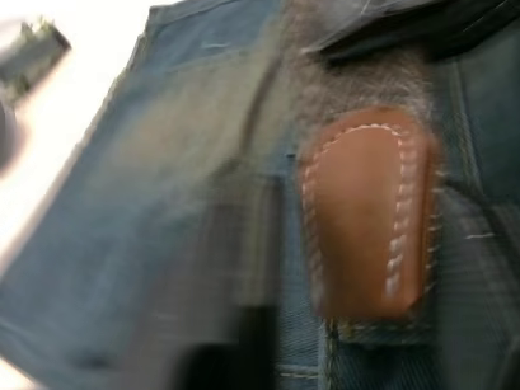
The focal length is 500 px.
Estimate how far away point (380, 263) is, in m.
0.086
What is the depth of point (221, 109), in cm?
29.5
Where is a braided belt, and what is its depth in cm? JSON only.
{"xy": [370, 208], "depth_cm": 8.9}
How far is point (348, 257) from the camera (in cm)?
8.9
